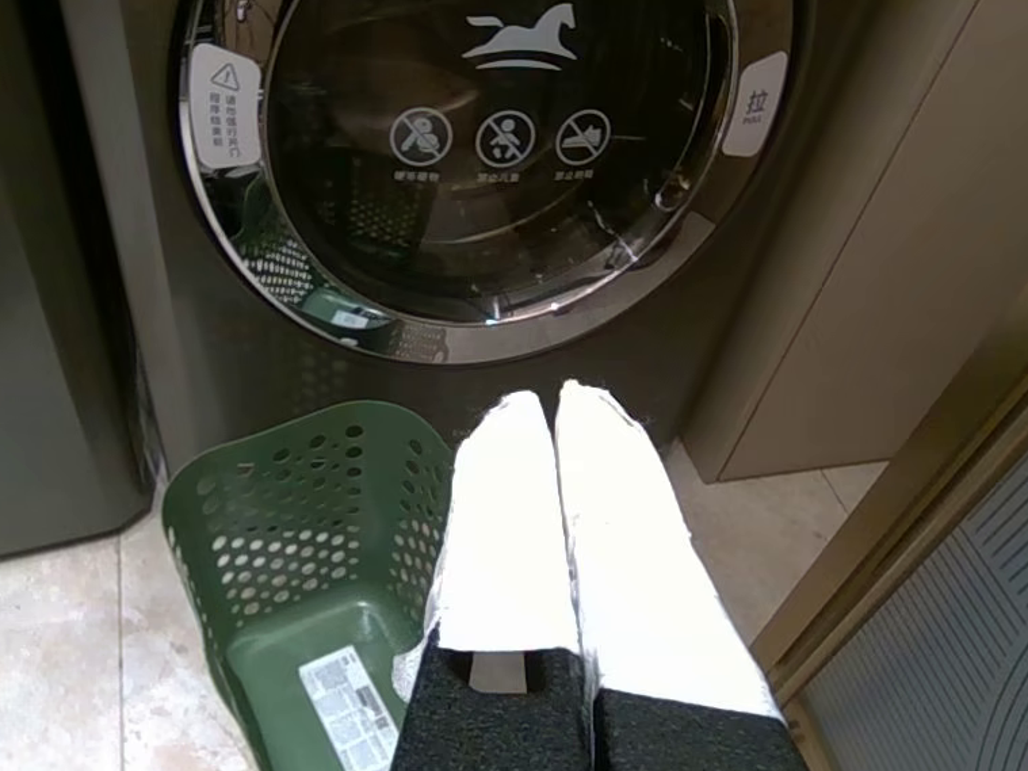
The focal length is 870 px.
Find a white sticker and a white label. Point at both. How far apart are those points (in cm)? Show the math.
White sticker: at (761, 79), depth: about 75.0 cm
White label: at (225, 75), depth: about 64.6 cm
Gap in the image plane: about 43.7 cm
Depth gap = 75.0 - 64.6 = 10.4 cm
Distance = sqrt(gap in the image plane^2 + depth gap^2) = sqrt(43.7^2 + 10.4^2) = 44.9 cm
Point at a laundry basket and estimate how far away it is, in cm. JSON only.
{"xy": [304, 512], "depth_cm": 93.3}
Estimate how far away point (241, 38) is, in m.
0.629
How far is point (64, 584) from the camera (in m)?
1.040
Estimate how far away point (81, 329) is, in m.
0.847
